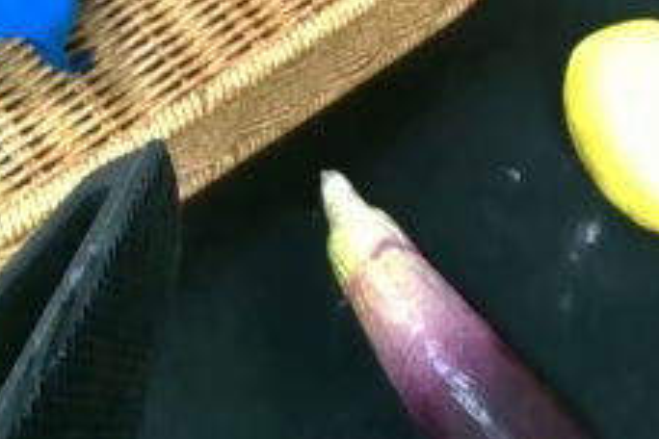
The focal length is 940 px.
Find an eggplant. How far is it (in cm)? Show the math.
Pixel: (487, 411)
Edges: (425, 435), (522, 361)
Size in pixels = sqrt((522 - 425)**2 + (435 - 361)**2) = 122 px
Real size ~ 3.9 cm
Distance = focal length * real size / size in pixels = 940 * 3.9 / 122 = 30.0 cm
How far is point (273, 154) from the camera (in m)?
0.34
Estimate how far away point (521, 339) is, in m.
0.34
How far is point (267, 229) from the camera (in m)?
0.34
